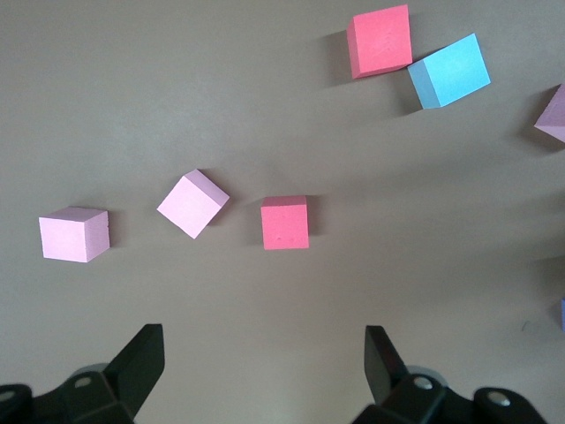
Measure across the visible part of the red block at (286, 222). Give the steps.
Physical span: about 5.9 cm
Opposite edges: (262, 224), (307, 221)
Apparent span = sqrt((307 - 262)^2 + (224 - 221)^2) = 45 px
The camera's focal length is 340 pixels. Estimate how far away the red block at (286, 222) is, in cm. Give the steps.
Distance from the camera = focal length * physical span / apparent span = 340 * 5.9 / 45 = 44.6 cm
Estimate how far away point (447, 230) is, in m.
0.50
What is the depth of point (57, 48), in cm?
45.7
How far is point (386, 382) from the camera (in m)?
0.12
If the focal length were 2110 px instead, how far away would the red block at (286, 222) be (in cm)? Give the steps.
Distance from the camera = focal length * physical span / apparent span = 2110 * 5.9 / 45 = 276.6 cm
